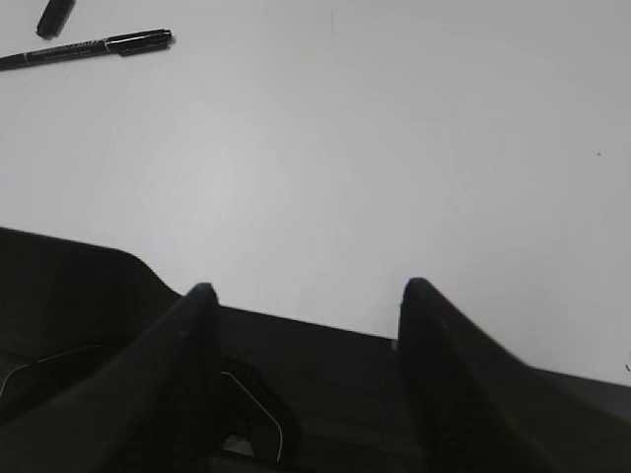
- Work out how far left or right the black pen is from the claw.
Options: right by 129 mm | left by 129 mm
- left by 129 mm
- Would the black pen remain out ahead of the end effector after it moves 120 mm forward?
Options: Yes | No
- Yes
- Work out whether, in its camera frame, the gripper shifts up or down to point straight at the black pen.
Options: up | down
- up
